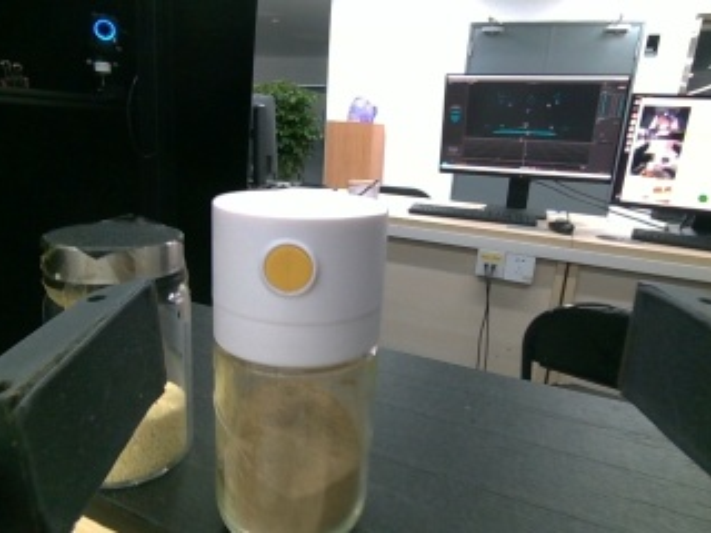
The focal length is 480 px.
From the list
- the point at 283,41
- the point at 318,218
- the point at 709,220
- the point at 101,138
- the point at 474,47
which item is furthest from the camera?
the point at 283,41

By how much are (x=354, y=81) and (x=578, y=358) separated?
4374 mm

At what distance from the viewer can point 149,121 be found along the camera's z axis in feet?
4.715

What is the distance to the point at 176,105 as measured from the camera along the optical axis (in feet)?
4.750

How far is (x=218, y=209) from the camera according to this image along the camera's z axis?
14.7cm

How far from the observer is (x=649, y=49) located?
3752mm

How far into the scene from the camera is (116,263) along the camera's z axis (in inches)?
7.13

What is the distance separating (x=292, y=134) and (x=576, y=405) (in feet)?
14.803

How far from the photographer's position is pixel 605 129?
1.607 metres

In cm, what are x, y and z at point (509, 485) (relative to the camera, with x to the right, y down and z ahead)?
(7.1, 10.1, 22.3)

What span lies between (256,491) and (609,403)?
0.769 ft

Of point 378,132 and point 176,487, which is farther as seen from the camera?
point 378,132

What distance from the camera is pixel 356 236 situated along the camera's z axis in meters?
0.145

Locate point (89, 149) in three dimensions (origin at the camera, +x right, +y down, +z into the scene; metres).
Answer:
(-0.776, -0.341, 1.387)

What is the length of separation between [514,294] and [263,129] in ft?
4.265

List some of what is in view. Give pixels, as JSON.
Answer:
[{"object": "glass jar", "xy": [289, 367]}]

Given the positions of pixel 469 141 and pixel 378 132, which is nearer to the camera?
pixel 469 141

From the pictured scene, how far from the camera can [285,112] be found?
14.910 ft
